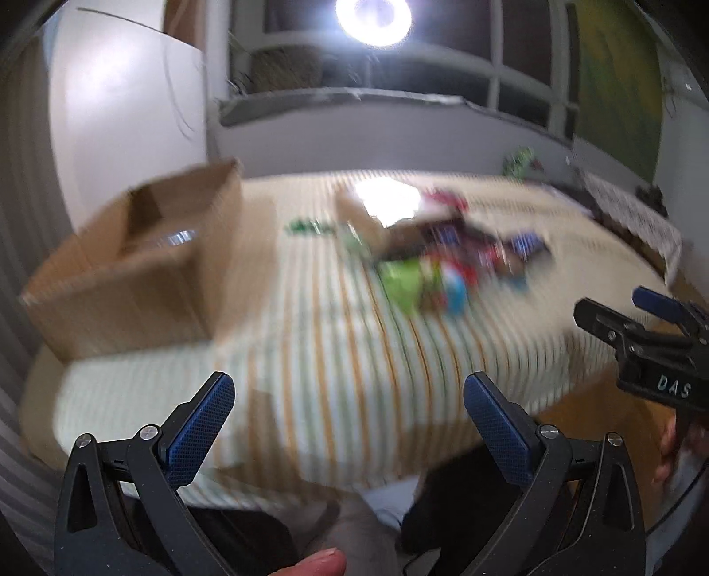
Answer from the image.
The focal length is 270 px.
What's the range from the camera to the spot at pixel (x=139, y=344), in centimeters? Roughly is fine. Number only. 12
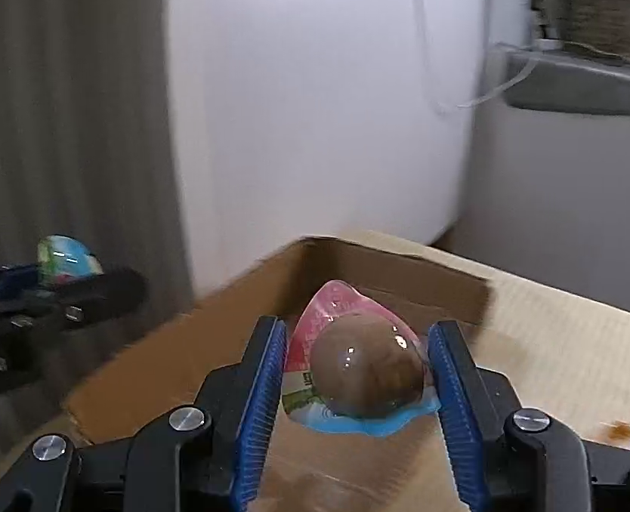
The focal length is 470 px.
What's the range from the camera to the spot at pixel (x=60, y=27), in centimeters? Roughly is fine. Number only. 33
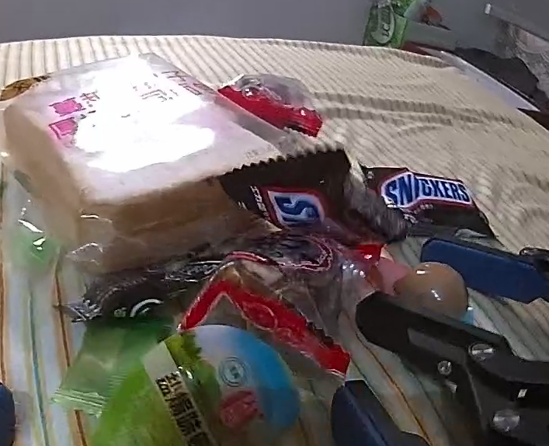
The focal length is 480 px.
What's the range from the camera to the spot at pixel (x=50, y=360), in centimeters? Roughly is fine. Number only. 12
